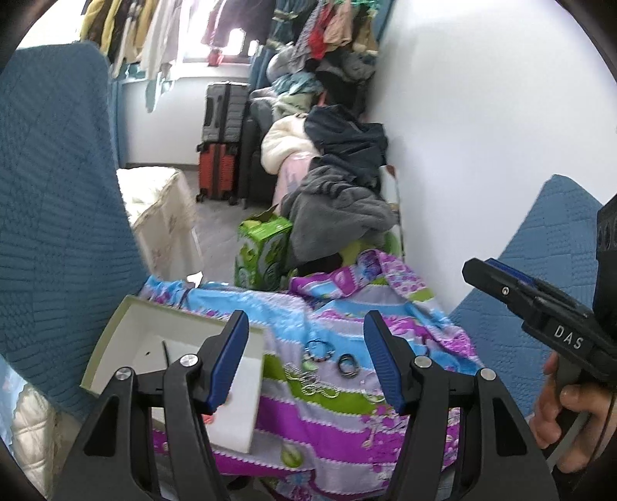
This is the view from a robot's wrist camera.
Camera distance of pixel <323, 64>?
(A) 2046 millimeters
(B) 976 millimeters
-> (B) 976 millimeters
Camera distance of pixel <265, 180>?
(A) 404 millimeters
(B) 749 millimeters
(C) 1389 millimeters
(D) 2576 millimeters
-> (C) 1389 millimeters
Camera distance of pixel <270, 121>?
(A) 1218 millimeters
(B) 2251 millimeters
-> (A) 1218 millimeters
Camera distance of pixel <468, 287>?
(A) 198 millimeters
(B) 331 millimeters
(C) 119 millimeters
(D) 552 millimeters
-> (D) 552 millimeters
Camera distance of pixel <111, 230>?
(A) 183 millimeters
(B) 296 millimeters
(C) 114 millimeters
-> (B) 296 millimeters
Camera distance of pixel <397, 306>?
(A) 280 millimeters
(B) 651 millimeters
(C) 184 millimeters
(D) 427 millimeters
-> (B) 651 millimeters
